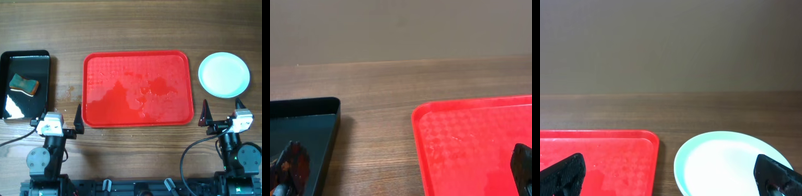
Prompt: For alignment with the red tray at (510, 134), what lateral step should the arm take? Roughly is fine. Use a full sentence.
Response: Measured left/right from the fingertips, the red tray at (510, 134) sits 17 cm right.

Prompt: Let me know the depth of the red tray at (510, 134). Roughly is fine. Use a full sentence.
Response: Along the camera's viewing axis, the red tray at (510, 134) is 34 cm out.

